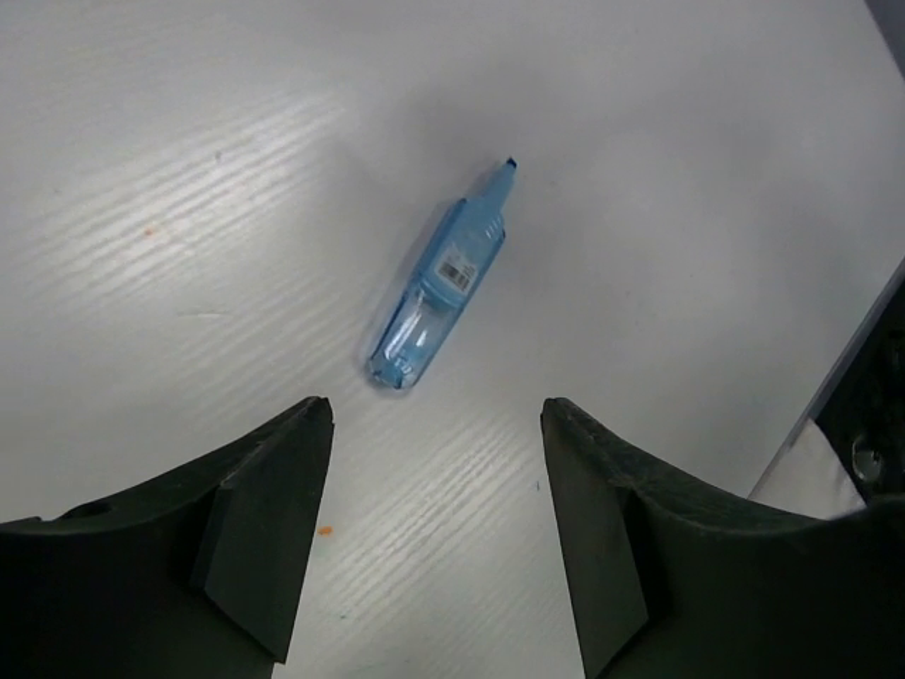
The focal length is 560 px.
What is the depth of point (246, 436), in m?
0.112
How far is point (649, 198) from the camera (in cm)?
29.4
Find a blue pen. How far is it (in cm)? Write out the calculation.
Location: (439, 290)
Endpoints: (419, 256), (476, 290)
Size in the image = √((476 - 419)² + (290 - 256)²) = 66 px
Physical size ≈ 2.6 cm
Depth = focal length · physical size / size in the image = 560 · 2.6 / 66 = 22.1 cm
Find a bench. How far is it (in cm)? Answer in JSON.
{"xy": [170, 170], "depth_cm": 18.5}
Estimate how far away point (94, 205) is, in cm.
17.3
